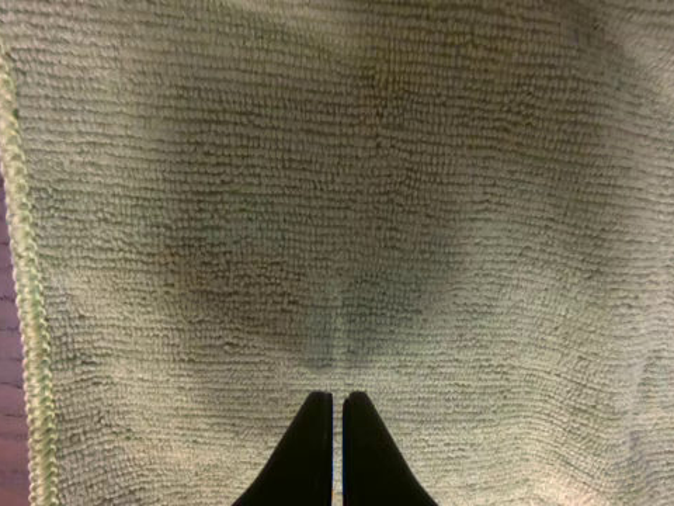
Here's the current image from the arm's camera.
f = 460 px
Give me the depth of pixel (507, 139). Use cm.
9.3 cm
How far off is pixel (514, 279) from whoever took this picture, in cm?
10.4 cm
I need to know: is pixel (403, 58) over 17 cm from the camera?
no
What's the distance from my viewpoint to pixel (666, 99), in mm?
95 mm
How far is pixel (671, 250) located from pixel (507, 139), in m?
0.051 m
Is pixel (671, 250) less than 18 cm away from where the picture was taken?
yes
